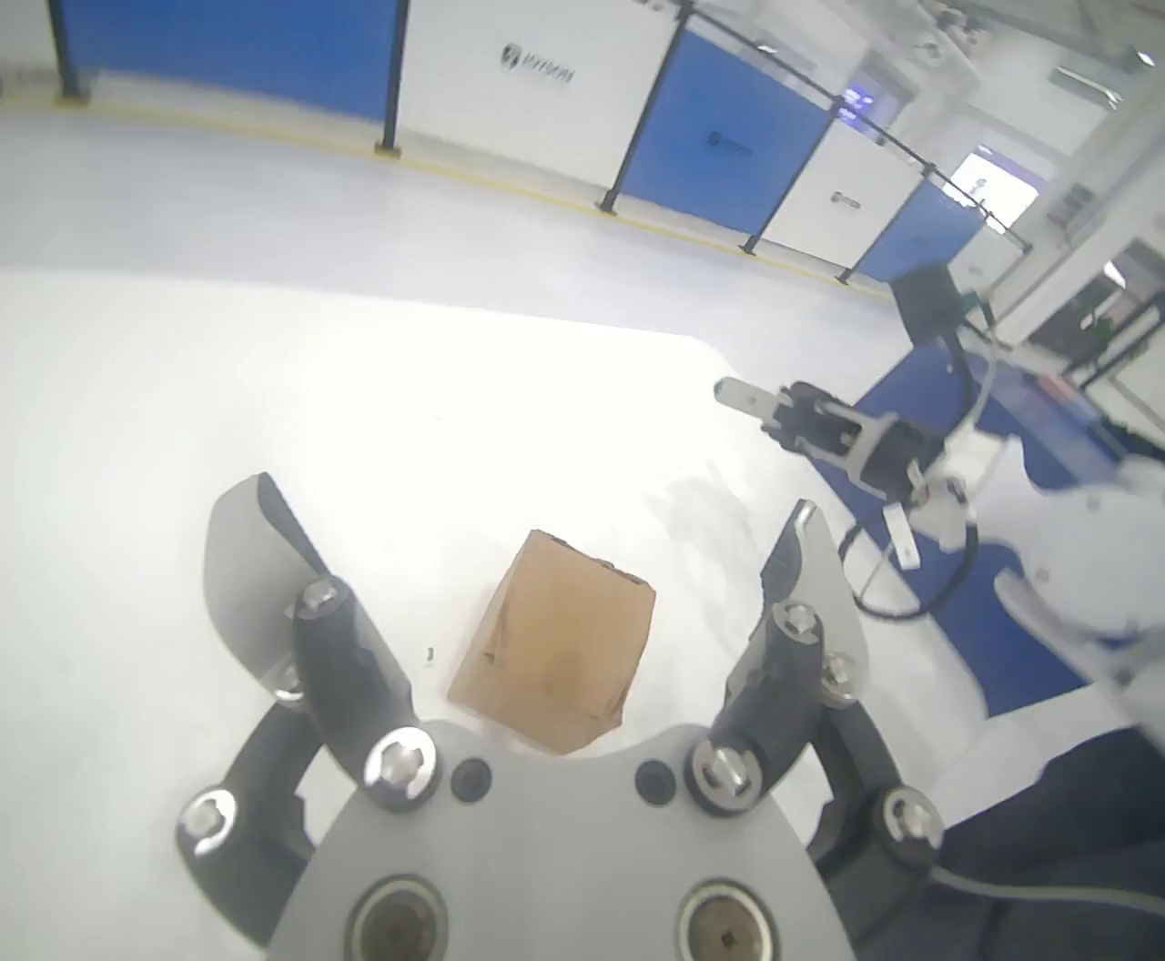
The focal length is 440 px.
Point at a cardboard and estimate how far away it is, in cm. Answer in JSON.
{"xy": [560, 639], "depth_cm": 20.7}
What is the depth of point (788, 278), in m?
3.71
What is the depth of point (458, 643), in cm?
27.6
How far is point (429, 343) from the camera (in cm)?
45.3
